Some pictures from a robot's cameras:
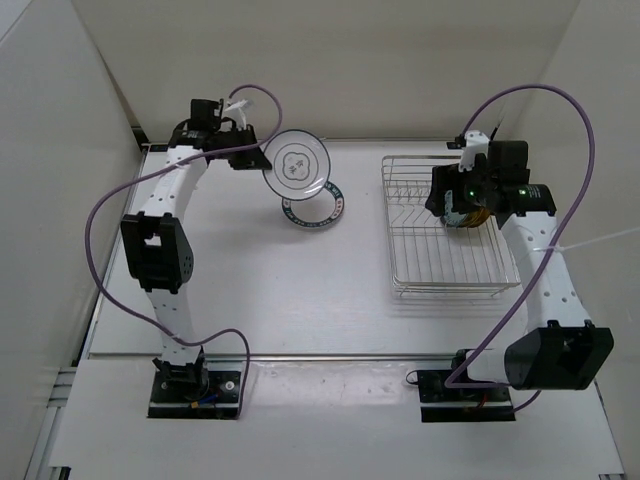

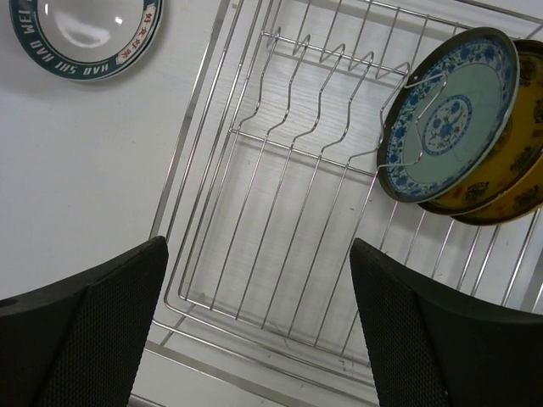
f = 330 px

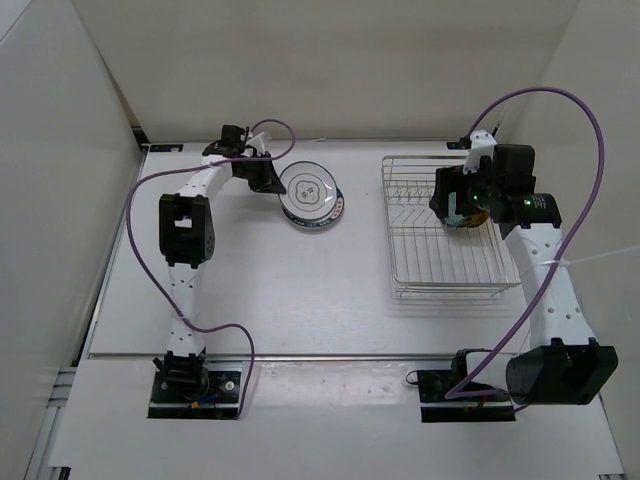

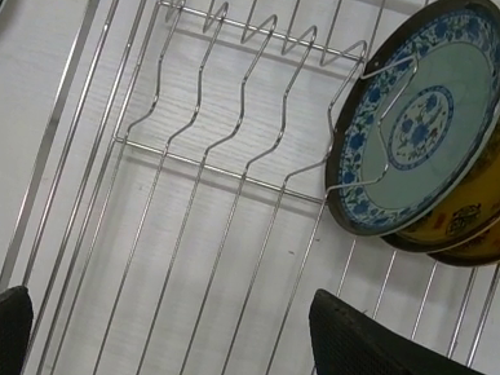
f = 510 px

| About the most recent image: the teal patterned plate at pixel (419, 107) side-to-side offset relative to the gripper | 14.8cm to the right. |
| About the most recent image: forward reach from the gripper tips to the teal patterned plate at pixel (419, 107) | 18.4cm. |
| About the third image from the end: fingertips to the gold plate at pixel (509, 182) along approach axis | 8.3cm. |
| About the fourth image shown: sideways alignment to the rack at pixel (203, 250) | 1.5cm to the right. |
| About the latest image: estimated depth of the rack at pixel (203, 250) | 39.4cm. |
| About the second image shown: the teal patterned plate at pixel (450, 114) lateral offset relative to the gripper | 15.8cm to the right. |
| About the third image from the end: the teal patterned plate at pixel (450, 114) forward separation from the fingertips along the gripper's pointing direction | 16.0cm. |
